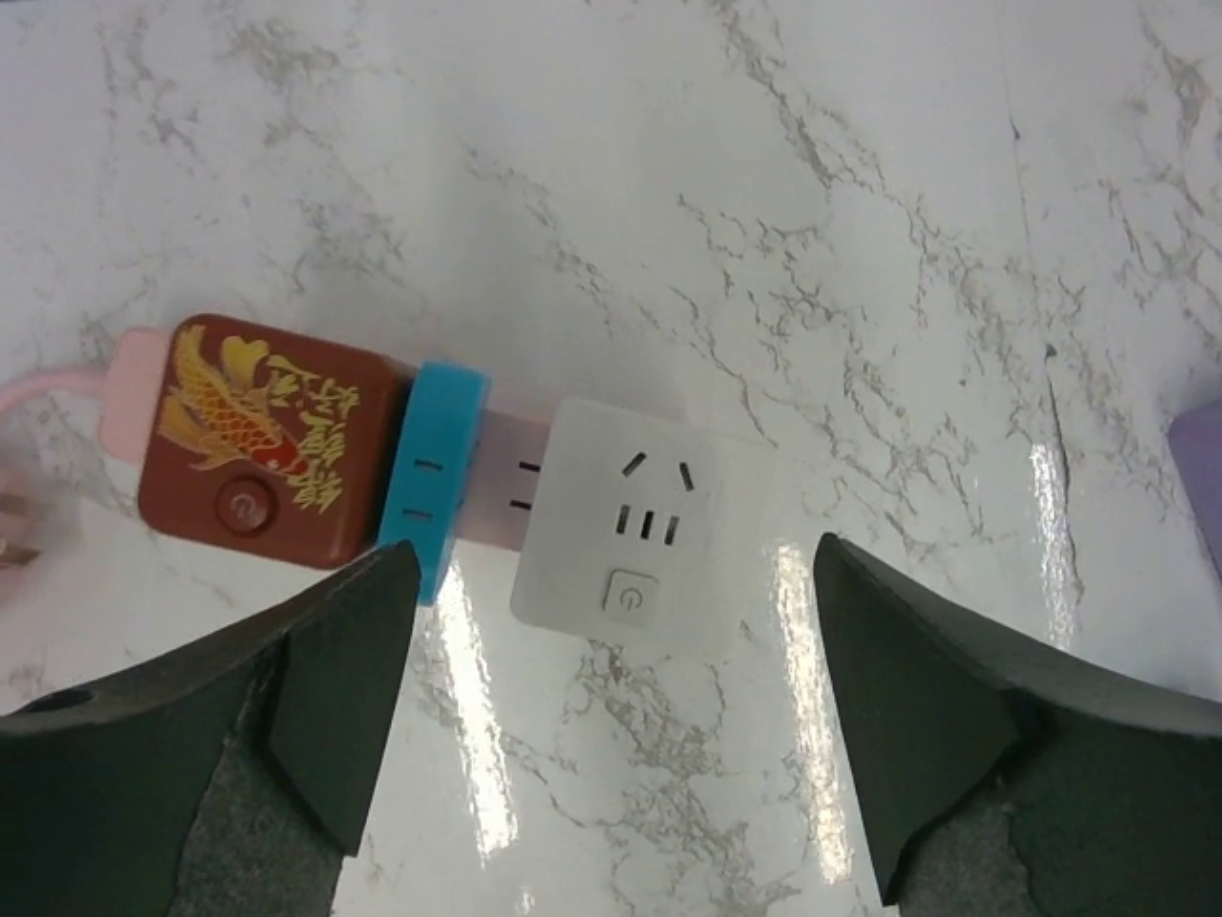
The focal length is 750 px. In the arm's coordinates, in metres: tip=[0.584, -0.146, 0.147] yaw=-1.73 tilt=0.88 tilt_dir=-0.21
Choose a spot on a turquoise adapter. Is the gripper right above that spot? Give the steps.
Turquoise adapter: pixel (428, 478)
Where the gripper would land: (606, 535)
Offset right in the picture ≈ -0.045 m
Offset up in the picture ≈ 0.015 m
Picture right, in the arm's axes = (cos(yaw), sin(yaw)) = (cos(-1.73), sin(-1.73)) = (-0.159, -0.987)
Picture up, in the arm's axes = (-sin(yaw), cos(yaw)) = (0.987, -0.159)
Move = offset right * picture right + offset up * picture up = -0.045 * (-0.159, -0.987) + 0.015 * (0.987, -0.159) = (0.022, 0.042) m
Target = tip + move = (0.584, -0.146) + (0.022, 0.042) = (0.606, -0.104) m
Length of the move = sqrt(0.022^2 + 0.042^2) = 0.047 m
Lined up (within 0.02 m)? 0.047 >= 0.02, so no
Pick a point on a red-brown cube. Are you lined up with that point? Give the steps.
Red-brown cube: pixel (260, 438)
Where the gripper would land: (606, 535)
Offset right in the picture ≈ -0.085 m
Offset up in the picture ≈ 0.025 m
Picture right, in the arm's axes = (cos(yaw), sin(yaw)) = (cos(-1.73), sin(-1.73)) = (-0.159, -0.987)
Picture up, in the arm's axes = (-sin(yaw), cos(yaw)) = (0.987, -0.159)
Move = offset right * picture right + offset up * picture up = -0.085 * (-0.159, -0.987) + 0.025 * (0.987, -0.159) = (0.038, 0.080) m
Target = tip + move = (0.584, -0.146) + (0.038, 0.080) = (0.622, -0.066) m
Length of the move = sqrt(0.038^2 + 0.080^2) = 0.089 m
Lined up (within 0.02 m)? 0.089 >= 0.02, so no
